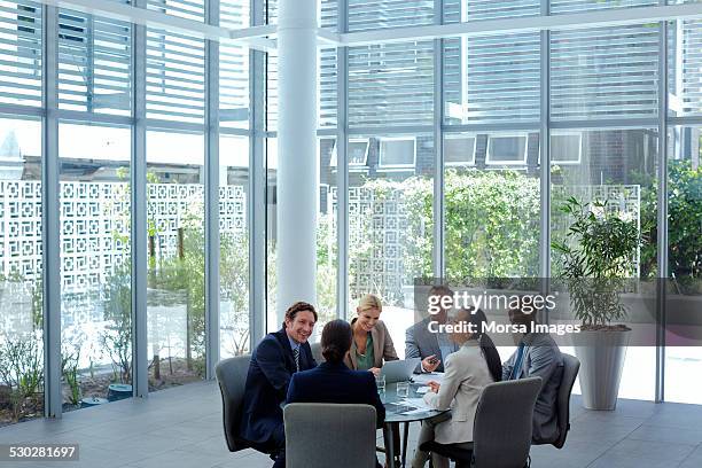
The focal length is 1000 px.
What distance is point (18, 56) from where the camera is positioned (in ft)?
27.5

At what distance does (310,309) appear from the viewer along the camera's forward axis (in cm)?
614

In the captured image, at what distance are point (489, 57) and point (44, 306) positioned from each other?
4.88 metres

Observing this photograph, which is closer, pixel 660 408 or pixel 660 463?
pixel 660 463

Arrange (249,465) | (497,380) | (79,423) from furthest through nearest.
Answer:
(79,423) → (249,465) → (497,380)

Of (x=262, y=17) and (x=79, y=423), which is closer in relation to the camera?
(x=79, y=423)

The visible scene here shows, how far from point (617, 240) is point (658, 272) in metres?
0.53

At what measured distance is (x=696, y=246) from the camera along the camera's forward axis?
934 cm

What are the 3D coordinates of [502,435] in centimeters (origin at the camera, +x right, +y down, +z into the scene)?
(84, 111, 553)

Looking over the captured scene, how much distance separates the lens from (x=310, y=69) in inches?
354

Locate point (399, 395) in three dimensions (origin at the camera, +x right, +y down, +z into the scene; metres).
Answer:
(0.30, 0.98, 6.08)

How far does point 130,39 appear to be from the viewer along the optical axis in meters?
9.45

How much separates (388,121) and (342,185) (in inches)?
33.8

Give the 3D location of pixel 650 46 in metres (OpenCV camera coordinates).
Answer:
(2.82, -1.76, 9.42)

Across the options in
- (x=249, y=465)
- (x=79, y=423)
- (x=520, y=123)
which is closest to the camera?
(x=249, y=465)

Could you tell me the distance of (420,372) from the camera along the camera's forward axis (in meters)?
6.98

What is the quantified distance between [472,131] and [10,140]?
4439 millimetres

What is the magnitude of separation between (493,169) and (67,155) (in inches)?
162

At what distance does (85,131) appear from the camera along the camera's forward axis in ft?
29.7

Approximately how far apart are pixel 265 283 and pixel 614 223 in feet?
12.8

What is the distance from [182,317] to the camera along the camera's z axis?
1023 cm

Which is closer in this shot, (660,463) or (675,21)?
(660,463)

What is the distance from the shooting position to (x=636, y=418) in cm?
875
